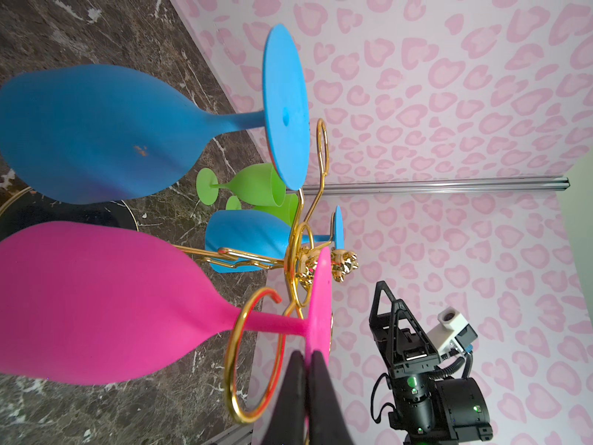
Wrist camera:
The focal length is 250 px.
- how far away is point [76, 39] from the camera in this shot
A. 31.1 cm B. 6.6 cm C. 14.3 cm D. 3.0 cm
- A
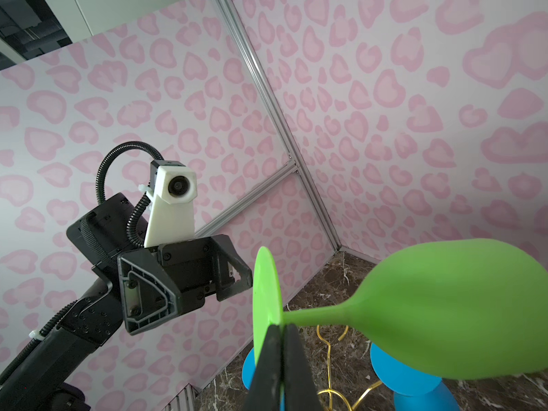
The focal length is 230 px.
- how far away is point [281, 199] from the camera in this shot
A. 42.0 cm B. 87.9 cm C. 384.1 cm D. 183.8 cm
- B
